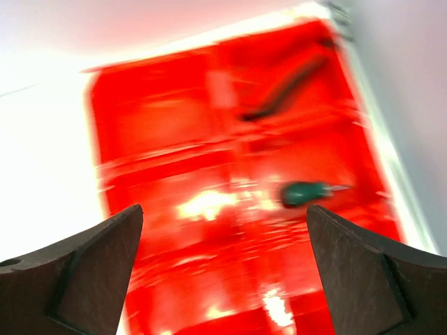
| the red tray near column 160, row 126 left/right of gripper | Left |
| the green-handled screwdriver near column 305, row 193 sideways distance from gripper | 10 centimeters to the right |
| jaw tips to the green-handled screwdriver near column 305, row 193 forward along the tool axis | 11 centimeters |
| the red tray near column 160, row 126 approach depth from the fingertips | 21 centimeters |
